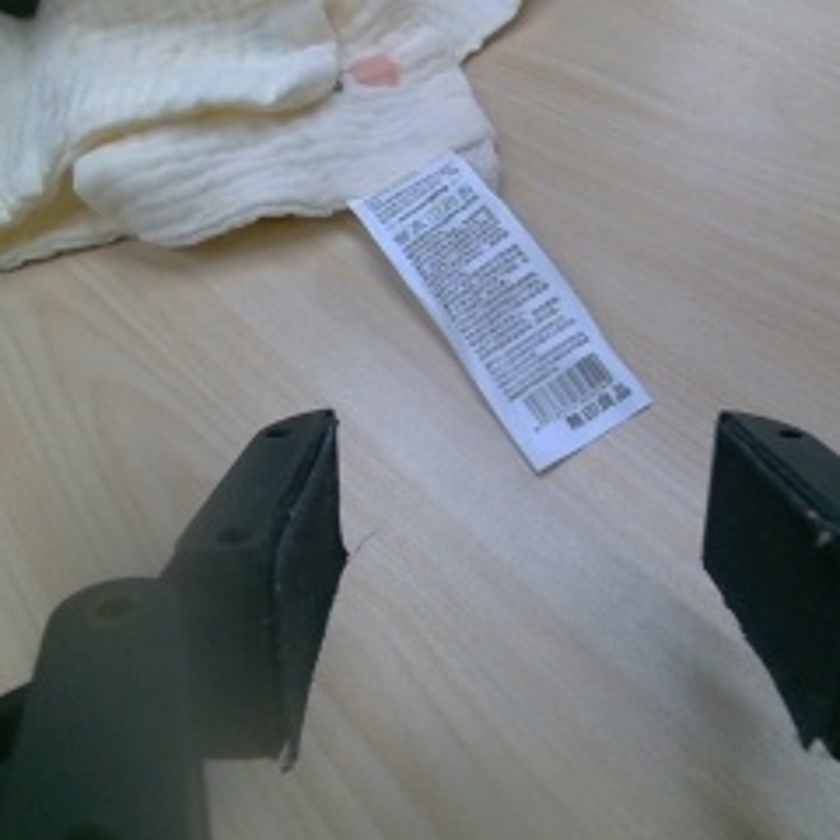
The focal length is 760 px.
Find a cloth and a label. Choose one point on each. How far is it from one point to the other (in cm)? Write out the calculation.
Cloth: at (166, 120), depth ≈ 20.4 cm
Label: at (558, 386), depth ≈ 16.3 cm
Gap across the image ≈ 12.4 cm
Depth gap = 20.4 - 16.3 = 4.1 cm
Distance = sqrt(gap across the image^2 + depth gap^2) = sqrt(12.4^2 + 4.1^2) = 13.1 cm
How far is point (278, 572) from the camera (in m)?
0.070
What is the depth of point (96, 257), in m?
0.222
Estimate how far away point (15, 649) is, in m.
0.156
